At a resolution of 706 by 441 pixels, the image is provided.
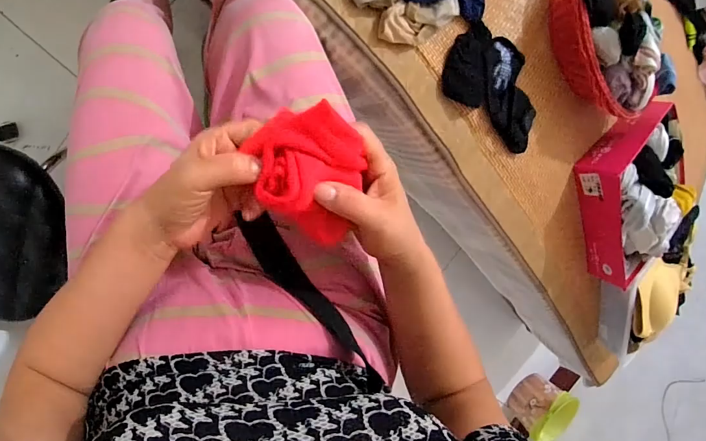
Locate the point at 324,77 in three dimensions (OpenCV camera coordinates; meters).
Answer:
(-0.027, -0.151, 0.406)

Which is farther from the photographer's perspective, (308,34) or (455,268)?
(455,268)

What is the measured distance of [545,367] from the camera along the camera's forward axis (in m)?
1.510

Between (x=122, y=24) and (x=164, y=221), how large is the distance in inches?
9.11

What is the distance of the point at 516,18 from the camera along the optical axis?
515mm

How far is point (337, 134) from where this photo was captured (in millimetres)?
275

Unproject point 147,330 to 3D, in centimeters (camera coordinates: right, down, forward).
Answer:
(-17.1, 10.0, 30.2)

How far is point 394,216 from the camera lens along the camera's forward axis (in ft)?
1.051

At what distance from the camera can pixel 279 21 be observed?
378 millimetres

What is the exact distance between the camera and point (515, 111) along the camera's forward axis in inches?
20.54

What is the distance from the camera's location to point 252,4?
0.373 m

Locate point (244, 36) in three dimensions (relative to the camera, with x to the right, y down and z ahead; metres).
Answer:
(-0.107, -0.192, 0.373)

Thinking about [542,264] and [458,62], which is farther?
[542,264]

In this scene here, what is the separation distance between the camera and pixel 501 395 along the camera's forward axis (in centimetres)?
144.4

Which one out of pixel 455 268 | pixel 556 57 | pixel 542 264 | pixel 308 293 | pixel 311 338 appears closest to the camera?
pixel 311 338

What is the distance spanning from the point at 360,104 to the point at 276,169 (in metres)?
0.297

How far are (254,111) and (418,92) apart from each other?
0.211m

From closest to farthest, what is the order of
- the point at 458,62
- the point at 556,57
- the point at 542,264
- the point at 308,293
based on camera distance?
the point at 308,293 → the point at 458,62 → the point at 556,57 → the point at 542,264

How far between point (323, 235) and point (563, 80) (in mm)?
532

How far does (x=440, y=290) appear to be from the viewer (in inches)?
14.45

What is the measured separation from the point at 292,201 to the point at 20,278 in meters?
0.532

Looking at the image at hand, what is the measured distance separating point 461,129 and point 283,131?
1.050 ft

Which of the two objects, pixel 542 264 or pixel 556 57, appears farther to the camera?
pixel 542 264
